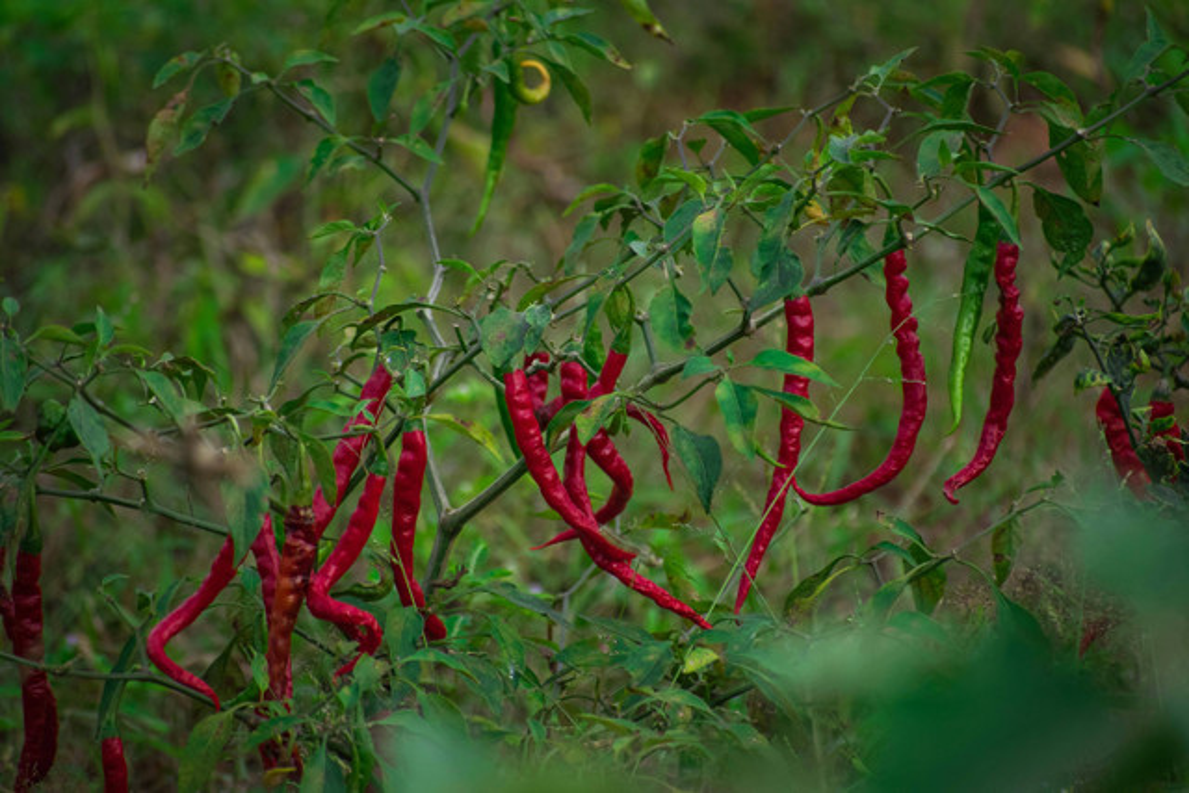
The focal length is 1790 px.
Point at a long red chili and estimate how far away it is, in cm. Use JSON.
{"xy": [788, 441], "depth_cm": 76.6}
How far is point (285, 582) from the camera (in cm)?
71.6
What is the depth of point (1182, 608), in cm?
42.2
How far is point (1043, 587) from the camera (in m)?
0.755
